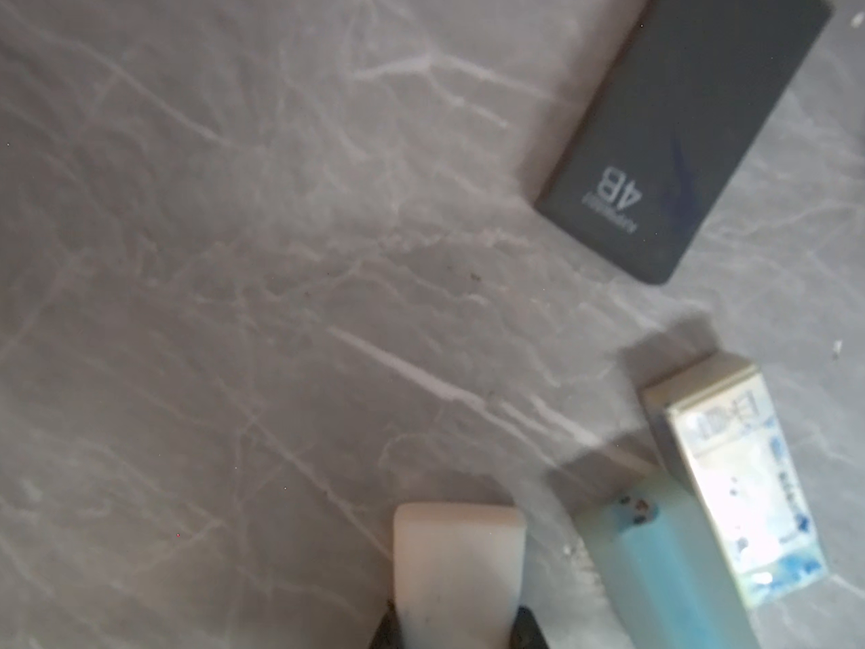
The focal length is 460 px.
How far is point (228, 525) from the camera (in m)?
0.094
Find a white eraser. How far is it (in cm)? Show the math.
Pixel: (458, 546)
Opposite edges: (399, 618), (513, 618)
Apparent size = 513 - 399 = 114 px
Actual size: about 2.2 cm
Distance from the camera = focal length * actual size / apparent size = 460 * 2.2 / 114 = 8.9 cm
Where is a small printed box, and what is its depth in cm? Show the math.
Pixel: (720, 441)
Opposite edges: (692, 367), (783, 594)
Apparent size = sqrt((783 - 692)^2 + (594 - 367)^2) = 245 px
Actual size: about 4.3 cm
Distance from the camera = focal length * actual size / apparent size = 460 * 4.3 / 245 = 8.1 cm
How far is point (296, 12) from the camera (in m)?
0.076
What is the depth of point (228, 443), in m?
0.091
